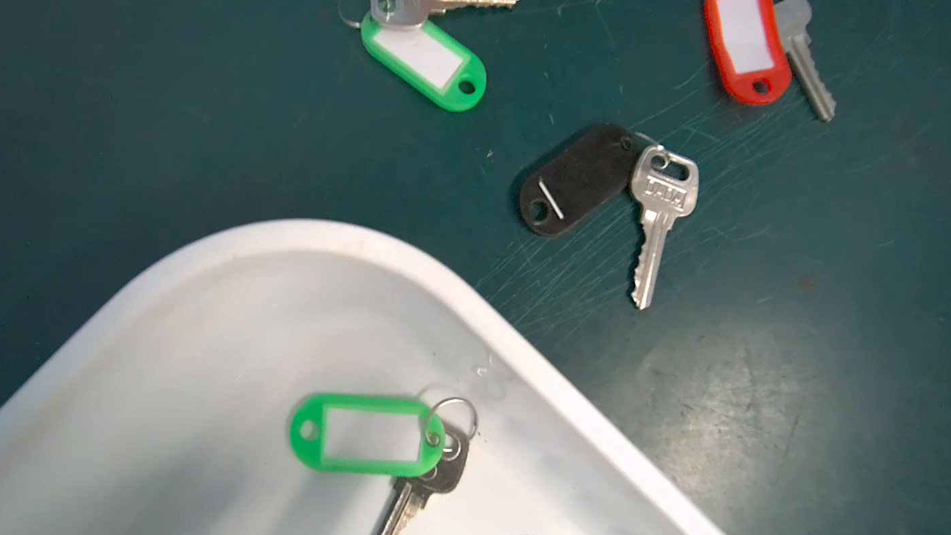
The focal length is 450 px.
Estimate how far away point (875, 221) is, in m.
0.16
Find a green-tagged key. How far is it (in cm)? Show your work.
Location: (424, 56)
Edges: (406, 80), (443, 31)
Apparent span = √((443 - 406)² + (80 - 31)²) = 61 px
Physical span ≈ 2.1 cm
Distance from the camera = focal length · physical span / apparent span = 450 · 2.1 / 61 = 15.5 cm
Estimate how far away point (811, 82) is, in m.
0.16
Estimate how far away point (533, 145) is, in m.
0.16
